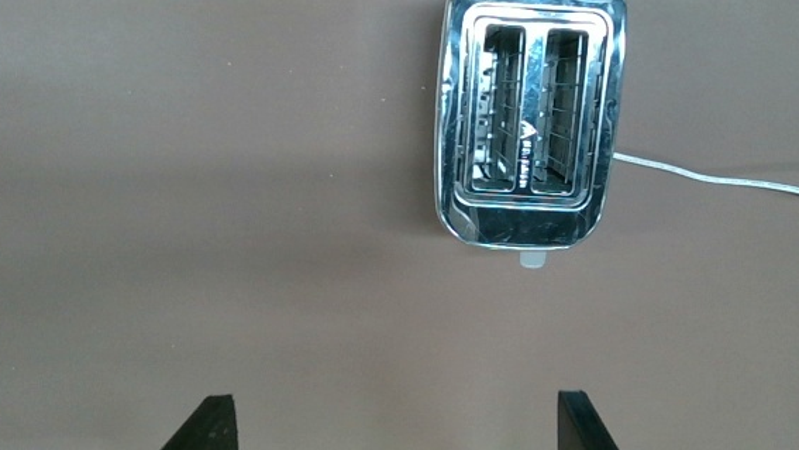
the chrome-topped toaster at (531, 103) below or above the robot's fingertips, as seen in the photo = above
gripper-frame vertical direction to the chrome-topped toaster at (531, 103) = up
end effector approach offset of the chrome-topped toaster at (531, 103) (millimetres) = 307
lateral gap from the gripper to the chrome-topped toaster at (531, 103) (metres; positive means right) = 0.096
